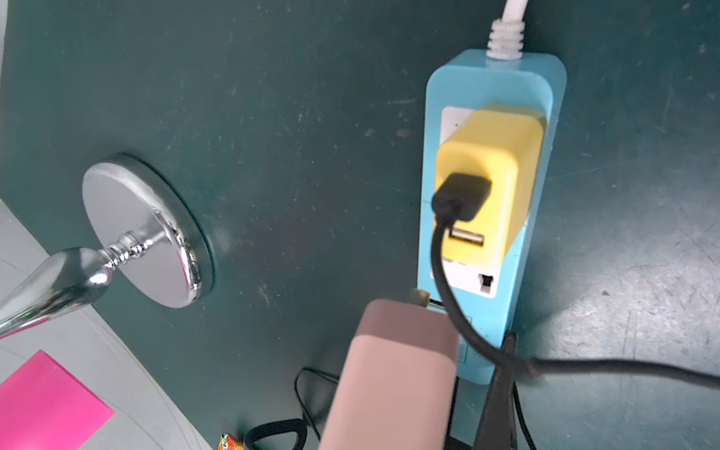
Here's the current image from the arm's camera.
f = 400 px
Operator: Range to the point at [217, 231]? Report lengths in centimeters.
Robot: about 33.5 centimeters
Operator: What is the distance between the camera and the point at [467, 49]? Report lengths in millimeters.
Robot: about 176 millimeters
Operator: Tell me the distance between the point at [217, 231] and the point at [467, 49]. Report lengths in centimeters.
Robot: about 24.1 centimeters
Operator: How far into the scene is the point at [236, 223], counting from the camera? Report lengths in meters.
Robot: about 0.318 meters
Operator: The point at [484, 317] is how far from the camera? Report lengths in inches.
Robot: about 7.6 inches
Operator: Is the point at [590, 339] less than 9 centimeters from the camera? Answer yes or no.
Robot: no
